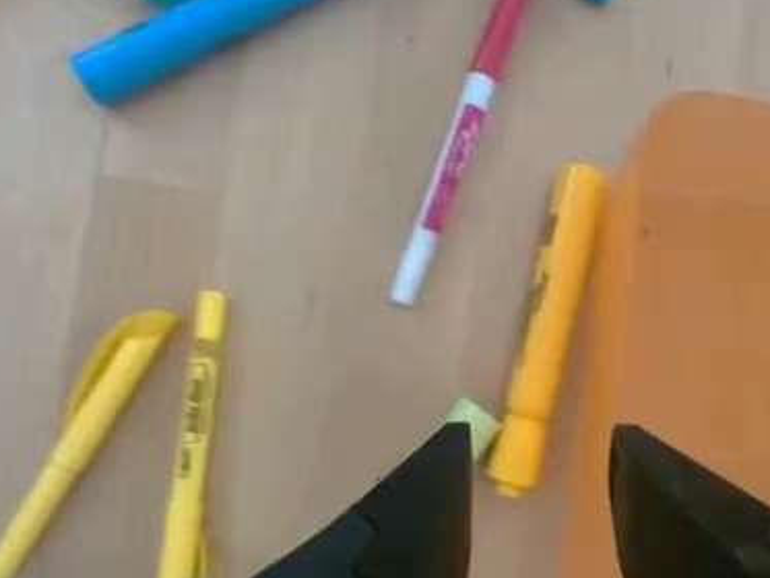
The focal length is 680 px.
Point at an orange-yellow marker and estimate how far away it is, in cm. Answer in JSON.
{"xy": [546, 327], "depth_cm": 24.0}
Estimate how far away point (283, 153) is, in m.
0.249
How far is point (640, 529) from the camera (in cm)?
9.0
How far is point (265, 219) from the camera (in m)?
0.247
